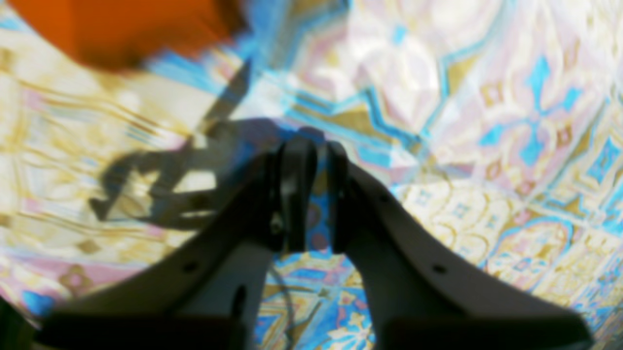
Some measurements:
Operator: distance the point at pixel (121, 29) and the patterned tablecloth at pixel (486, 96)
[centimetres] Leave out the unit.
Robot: 14.7
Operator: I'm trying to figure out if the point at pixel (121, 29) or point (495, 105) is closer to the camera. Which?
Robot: point at pixel (121, 29)
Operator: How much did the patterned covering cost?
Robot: Can't tell from the photo.
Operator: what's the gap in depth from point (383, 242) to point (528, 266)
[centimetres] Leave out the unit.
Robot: 13.9
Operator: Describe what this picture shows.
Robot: A dark gripper reaches over a colorful surface with a tile-like pattern, with a blurry orange object at the top left and a dark shadow below it.
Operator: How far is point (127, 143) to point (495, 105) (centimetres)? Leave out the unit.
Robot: 16.0
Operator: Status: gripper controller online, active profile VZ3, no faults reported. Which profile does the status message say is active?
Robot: The active profile is VZ3.
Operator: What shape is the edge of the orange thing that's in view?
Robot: Curved and rounded.
